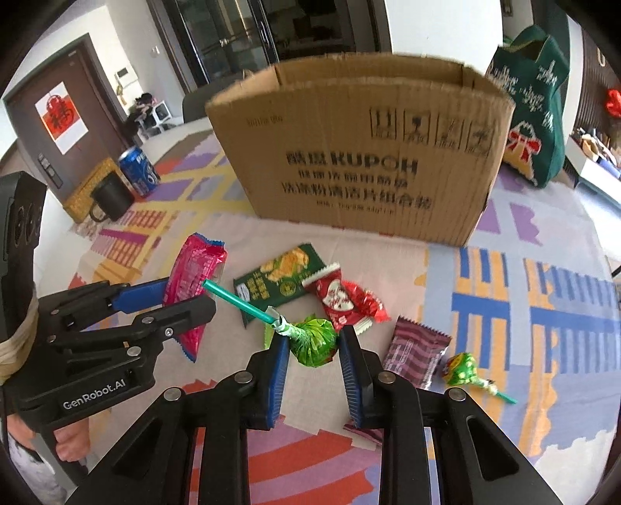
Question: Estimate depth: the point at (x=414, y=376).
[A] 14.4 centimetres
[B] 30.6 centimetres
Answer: A

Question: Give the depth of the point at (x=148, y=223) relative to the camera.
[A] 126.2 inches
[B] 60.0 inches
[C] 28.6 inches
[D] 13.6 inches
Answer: D

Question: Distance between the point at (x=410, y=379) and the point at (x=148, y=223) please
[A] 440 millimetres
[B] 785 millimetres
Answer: A

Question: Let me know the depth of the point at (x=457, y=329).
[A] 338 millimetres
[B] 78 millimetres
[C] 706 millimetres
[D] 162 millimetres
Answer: D

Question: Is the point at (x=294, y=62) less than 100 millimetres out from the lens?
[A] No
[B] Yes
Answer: A

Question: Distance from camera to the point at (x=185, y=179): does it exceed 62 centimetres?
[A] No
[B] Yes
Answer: A

